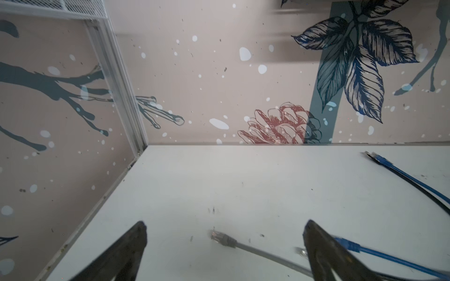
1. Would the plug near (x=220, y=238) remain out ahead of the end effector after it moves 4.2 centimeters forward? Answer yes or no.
Yes.
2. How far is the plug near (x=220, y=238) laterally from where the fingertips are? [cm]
Left 0.4 centimeters.
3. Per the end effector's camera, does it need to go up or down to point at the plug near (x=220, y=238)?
Down.
